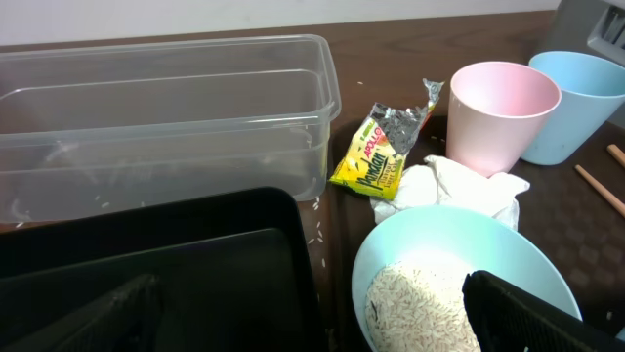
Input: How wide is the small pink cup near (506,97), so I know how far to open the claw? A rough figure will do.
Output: 7 cm, roughly.
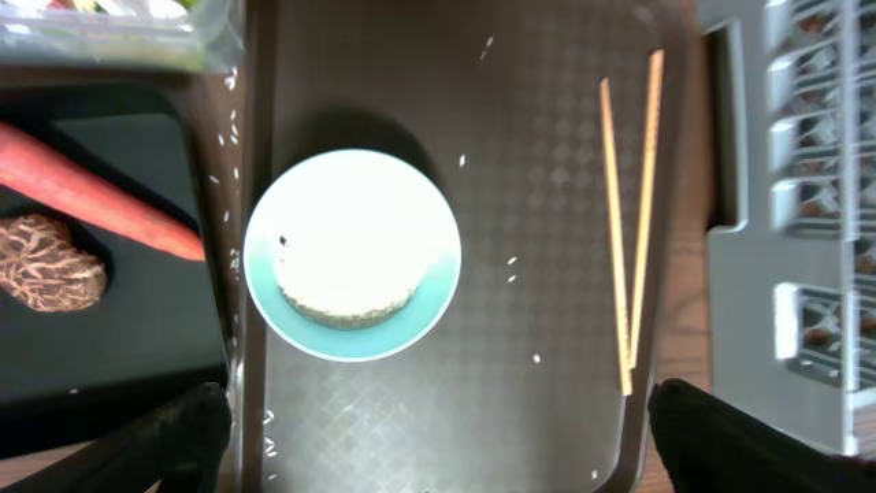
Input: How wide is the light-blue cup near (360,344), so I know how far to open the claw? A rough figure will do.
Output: 12 cm, roughly.
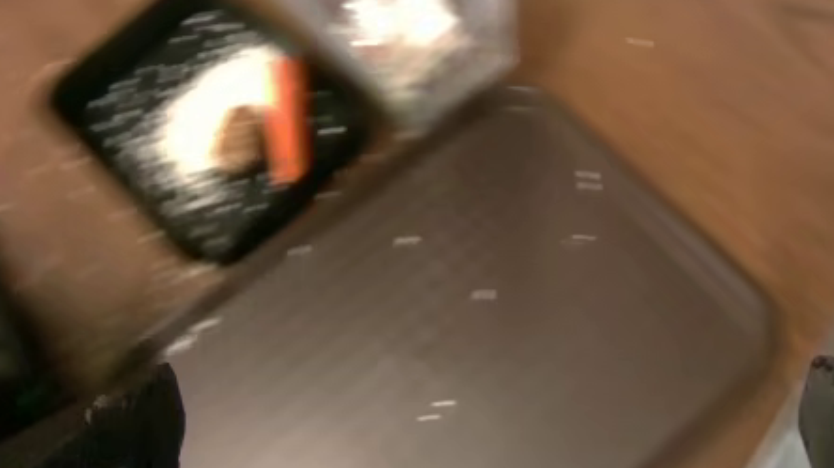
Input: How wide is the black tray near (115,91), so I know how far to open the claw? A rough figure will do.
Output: 19 cm, roughly.
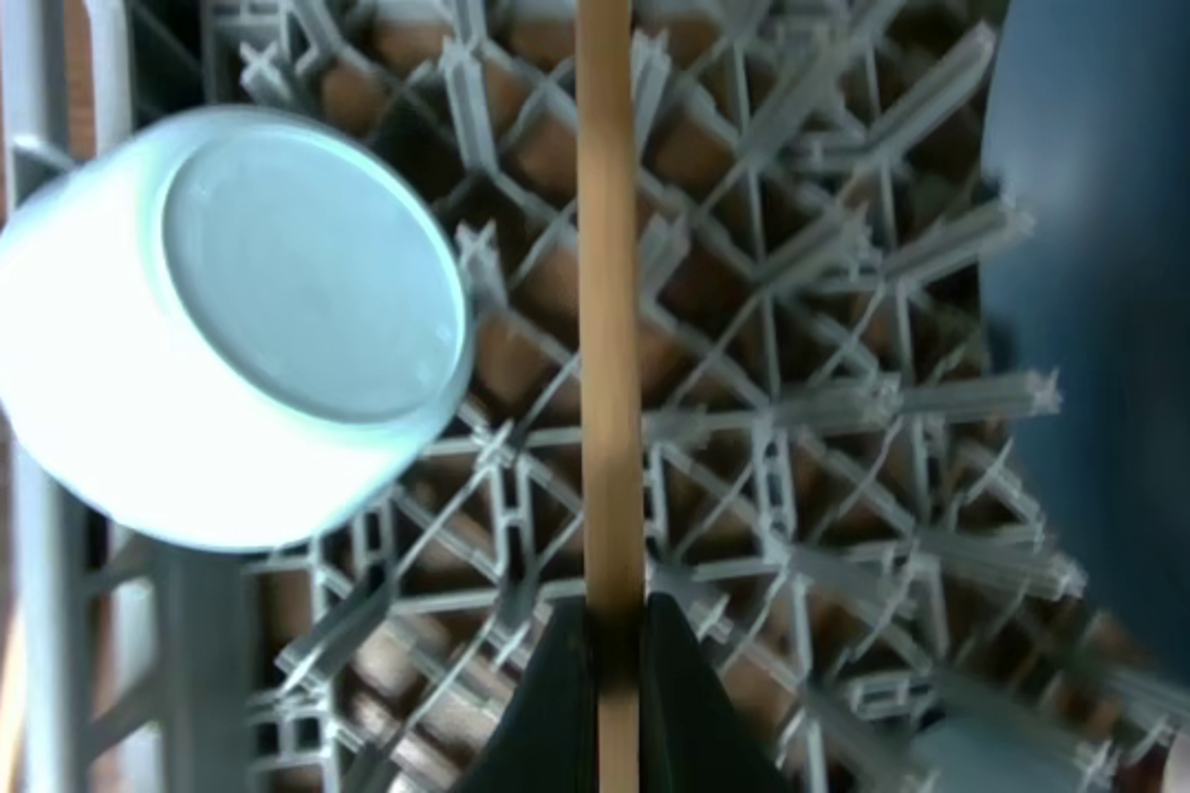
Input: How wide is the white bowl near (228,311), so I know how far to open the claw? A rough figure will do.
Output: 11 cm, roughly.
